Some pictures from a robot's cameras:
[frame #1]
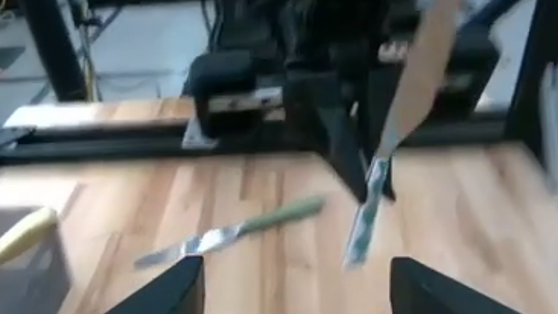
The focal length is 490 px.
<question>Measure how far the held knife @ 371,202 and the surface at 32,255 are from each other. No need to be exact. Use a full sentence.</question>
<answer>The distance of the held knife @ 371,202 from the surface at 32,255 is about 33 centimetres.</answer>
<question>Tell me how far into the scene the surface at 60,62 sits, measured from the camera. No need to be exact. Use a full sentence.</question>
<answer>In camera coordinates, the surface at 60,62 has a depth of 193 centimetres.</answer>
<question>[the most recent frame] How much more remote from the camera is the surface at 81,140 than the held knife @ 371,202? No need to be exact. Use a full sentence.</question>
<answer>Depth-wise, the surface at 81,140 exceeds the held knife @ 371,202 by 44 centimetres.</answer>
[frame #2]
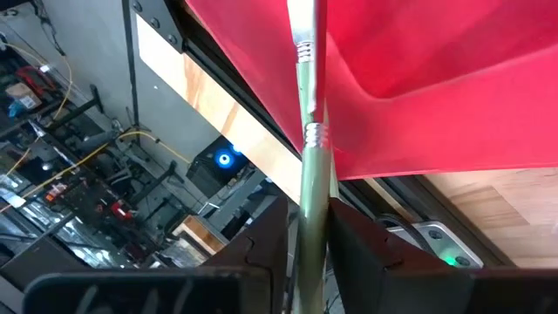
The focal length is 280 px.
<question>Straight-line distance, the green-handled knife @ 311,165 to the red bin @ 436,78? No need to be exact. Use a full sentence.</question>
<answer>A straight line from the green-handled knife @ 311,165 to the red bin @ 436,78 would be 11 centimetres long.</answer>
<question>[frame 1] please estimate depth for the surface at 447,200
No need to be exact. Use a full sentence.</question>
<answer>Looking through the camera, the surface at 447,200 is about 57 centimetres away.</answer>
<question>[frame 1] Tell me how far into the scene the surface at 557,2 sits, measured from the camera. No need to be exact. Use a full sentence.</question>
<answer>The surface at 557,2 appears at a camera distance of 55 centimetres.</answer>
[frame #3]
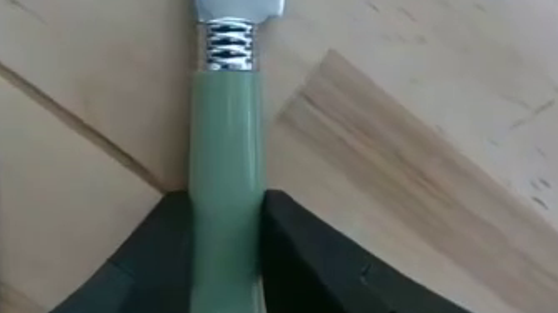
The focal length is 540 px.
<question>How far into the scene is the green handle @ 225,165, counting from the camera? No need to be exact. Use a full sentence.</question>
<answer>The picture puts the green handle @ 225,165 at a depth of 10 centimetres.</answer>
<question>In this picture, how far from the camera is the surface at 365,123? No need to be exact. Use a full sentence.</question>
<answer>Looking through the camera, the surface at 365,123 is about 11 centimetres away.</answer>
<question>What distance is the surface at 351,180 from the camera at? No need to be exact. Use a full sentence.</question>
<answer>The surface at 351,180 appears at a camera distance of 11 centimetres.</answer>
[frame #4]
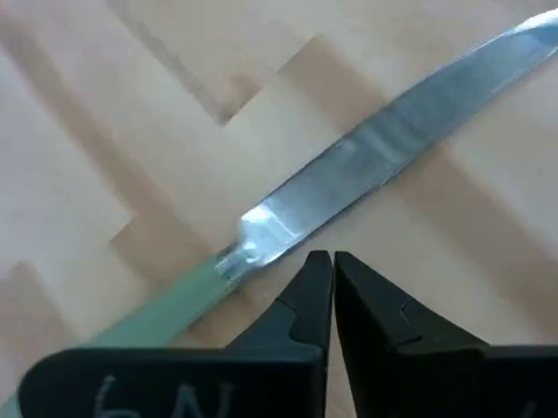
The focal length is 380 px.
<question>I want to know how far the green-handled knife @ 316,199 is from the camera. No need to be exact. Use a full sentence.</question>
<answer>From the lens, the green-handled knife @ 316,199 is about 12 centimetres away.</answer>
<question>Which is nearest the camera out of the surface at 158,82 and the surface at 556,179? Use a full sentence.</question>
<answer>When the surface at 158,82 and the surface at 556,179 are compared by distance to the camera, the closer is the surface at 556,179.</answer>
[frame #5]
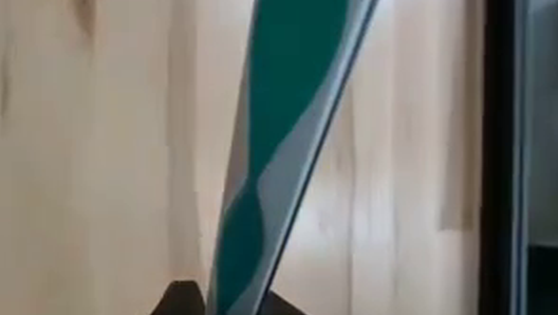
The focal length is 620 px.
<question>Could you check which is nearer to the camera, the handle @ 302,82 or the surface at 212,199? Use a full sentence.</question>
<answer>Of the handle @ 302,82 and the surface at 212,199, the shallower in depth is the handle @ 302,82.</answer>
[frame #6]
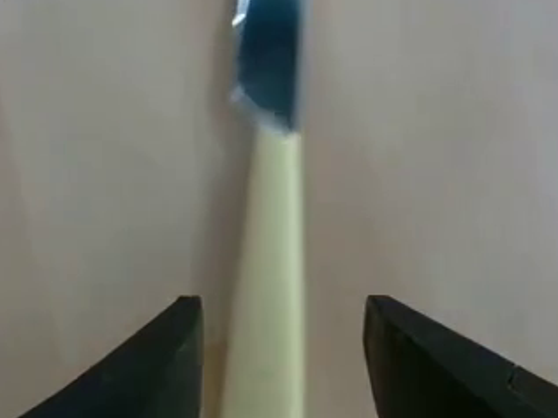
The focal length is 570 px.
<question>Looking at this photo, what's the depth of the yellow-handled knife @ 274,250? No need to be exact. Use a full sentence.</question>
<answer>Measured from the camera, the yellow-handled knife @ 274,250 is 13 centimetres away.</answer>
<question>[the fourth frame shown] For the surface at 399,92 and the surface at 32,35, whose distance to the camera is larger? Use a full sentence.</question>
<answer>Between the surface at 32,35 and the surface at 399,92, the one that lies farther from the camera is the surface at 32,35.</answer>
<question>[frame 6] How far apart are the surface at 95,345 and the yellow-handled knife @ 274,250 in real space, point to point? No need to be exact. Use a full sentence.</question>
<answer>distance from the surface at 95,345 to the yellow-handled knife @ 274,250 is roughly 5 centimetres</answer>
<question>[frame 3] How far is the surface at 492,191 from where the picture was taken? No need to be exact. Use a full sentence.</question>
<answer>In camera coordinates, the surface at 492,191 has a depth of 12 centimetres.</answer>
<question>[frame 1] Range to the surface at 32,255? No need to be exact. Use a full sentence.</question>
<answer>The estimated depth of the surface at 32,255 from the camera is 43 centimetres.</answer>
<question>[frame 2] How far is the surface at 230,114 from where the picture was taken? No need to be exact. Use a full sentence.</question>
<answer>The surface at 230,114 is at a depth of 32 centimetres.</answer>
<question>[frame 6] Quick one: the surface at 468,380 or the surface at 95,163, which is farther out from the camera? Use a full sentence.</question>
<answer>Comparing how far the surface at 95,163 and the surface at 468,380 are from the camera, the farther is the surface at 95,163.</answer>
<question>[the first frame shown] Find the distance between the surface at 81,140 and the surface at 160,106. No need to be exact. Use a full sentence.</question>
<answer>The Euclidean distance from the surface at 81,140 to the surface at 160,106 measures 13 centimetres.</answer>
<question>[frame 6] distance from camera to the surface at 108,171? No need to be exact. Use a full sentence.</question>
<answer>The depth at the surface at 108,171 is 13 centimetres.</answer>
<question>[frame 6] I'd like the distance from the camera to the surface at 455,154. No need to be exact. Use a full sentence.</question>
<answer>The depth at the surface at 455,154 is 14 centimetres.</answer>
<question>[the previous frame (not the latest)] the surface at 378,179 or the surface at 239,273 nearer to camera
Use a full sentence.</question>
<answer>Depth-wise, of the surface at 378,179 and the surface at 239,273, the nearer is the surface at 239,273.</answer>
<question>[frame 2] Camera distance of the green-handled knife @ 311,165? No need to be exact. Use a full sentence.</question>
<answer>Measured from the camera, the green-handled knife @ 311,165 is 9 centimetres away.</answer>
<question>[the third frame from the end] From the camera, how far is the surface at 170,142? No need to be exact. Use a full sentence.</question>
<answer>From where the picture was taken, the surface at 170,142 is about 13 centimetres away.</answer>
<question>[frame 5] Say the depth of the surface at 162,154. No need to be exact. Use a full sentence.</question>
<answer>The picture puts the surface at 162,154 at a depth of 22 centimetres.</answer>
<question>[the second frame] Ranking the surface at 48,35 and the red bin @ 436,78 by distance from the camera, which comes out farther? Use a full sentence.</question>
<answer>Out of the surface at 48,35 and the red bin @ 436,78, the one further from the camera is the surface at 48,35.</answer>
